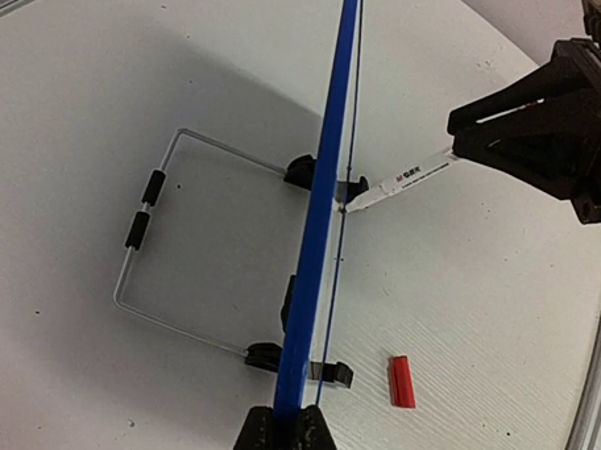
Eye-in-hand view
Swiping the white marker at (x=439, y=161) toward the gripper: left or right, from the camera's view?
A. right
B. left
B.

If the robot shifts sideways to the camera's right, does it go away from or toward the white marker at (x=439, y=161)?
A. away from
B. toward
B.

